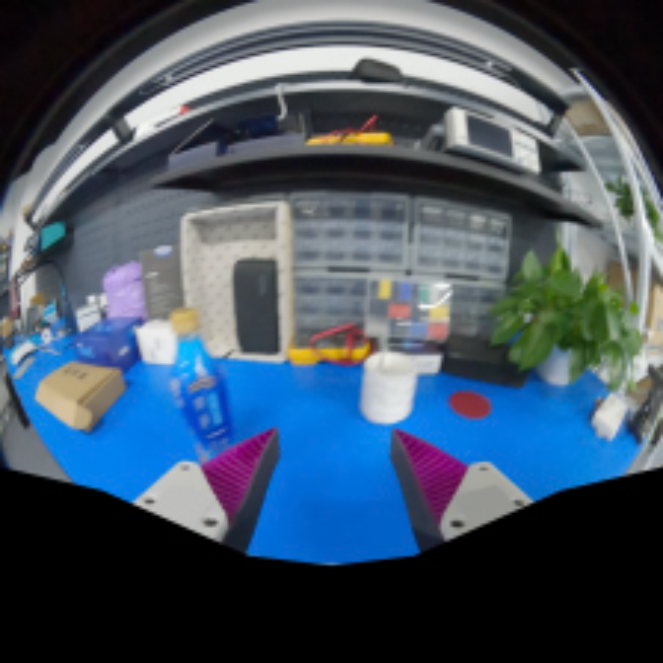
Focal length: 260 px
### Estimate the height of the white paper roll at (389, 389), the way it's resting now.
about 0.095 m

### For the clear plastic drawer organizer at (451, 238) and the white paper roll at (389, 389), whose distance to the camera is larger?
the clear plastic drawer organizer

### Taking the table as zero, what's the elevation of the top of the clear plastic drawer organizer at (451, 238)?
about 0.357 m

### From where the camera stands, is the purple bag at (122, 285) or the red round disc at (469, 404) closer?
the red round disc

